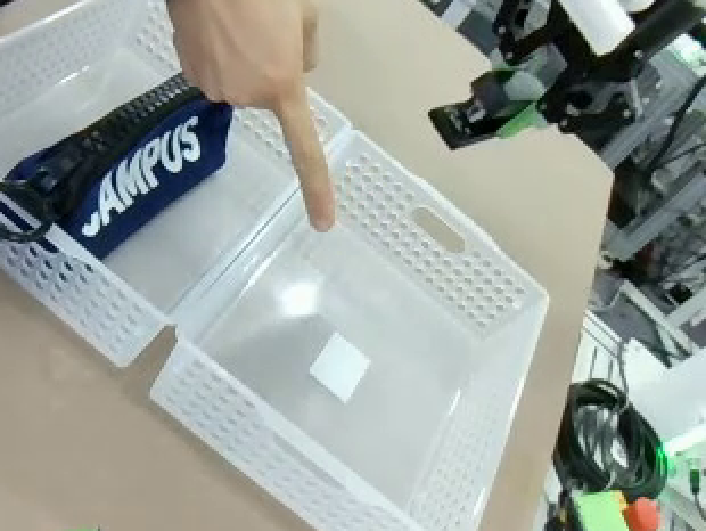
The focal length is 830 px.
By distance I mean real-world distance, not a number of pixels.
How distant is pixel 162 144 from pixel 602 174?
701 millimetres

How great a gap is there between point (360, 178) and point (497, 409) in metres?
0.220

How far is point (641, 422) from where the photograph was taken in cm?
96.6

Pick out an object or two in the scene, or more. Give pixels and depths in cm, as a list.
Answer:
- black stapler (495, 112): 56.6 cm

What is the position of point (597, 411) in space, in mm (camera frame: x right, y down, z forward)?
(293, 170, 947)

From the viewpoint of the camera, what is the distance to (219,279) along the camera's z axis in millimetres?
483

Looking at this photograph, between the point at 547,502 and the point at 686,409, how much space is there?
0.239 metres

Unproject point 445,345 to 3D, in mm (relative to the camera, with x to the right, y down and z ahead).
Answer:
(77, 65, 680)

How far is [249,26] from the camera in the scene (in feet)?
1.417

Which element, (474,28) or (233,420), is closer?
(233,420)

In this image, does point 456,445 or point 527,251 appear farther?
point 527,251

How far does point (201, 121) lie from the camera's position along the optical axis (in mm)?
605

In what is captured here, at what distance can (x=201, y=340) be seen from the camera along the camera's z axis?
53.7 centimetres

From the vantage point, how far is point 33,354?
46.2cm

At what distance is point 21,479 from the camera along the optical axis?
1.353 feet

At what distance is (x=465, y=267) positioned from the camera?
683mm

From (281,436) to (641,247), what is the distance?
257.5 cm
